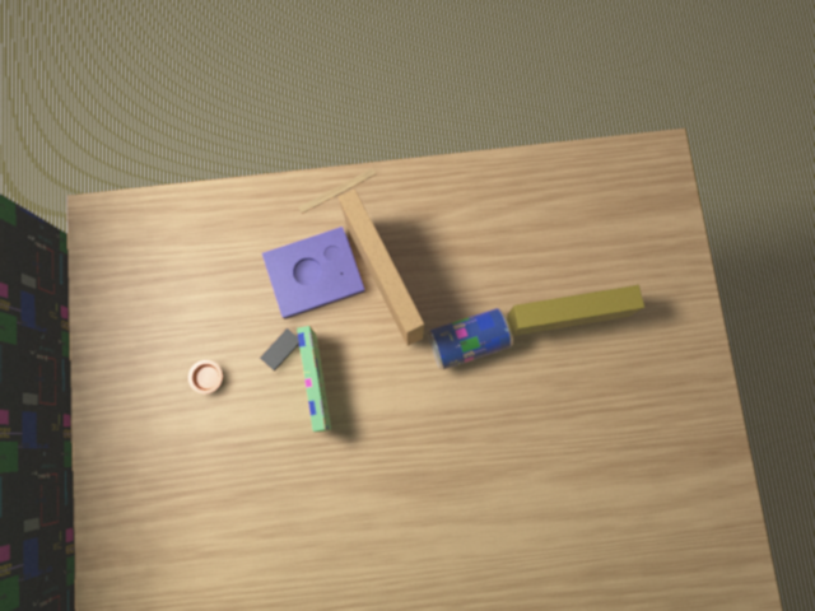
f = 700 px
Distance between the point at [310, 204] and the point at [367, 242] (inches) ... 8.3
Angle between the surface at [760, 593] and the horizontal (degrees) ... 0
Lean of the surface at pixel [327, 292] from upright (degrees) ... 90
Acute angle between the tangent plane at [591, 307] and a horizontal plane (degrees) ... 0
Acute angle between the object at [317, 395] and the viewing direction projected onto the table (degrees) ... 9
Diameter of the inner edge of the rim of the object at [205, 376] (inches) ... 1.7
